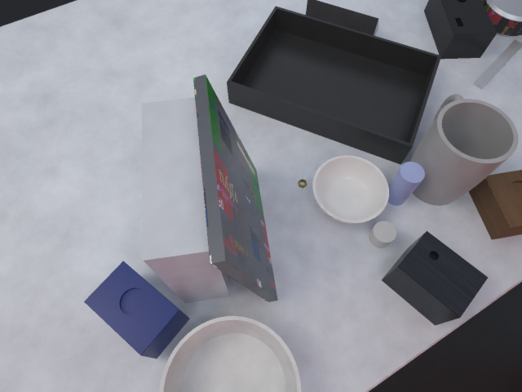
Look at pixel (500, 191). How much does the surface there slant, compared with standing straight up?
90 deg.

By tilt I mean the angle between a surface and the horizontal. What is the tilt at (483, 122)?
90 deg.

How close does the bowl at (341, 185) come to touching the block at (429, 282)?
4.6 cm.

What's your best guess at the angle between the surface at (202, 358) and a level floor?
0 deg.

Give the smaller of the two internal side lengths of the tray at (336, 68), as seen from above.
15.2 cm.

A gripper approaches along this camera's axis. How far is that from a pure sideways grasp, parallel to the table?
64 deg.

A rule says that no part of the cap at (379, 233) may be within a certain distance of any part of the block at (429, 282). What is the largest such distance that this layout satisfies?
1.7 cm.

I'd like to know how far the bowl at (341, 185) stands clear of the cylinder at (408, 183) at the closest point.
0.4 cm.

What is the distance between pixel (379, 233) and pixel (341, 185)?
7.6 cm.

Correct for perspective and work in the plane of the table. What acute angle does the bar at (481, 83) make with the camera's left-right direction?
46 deg.

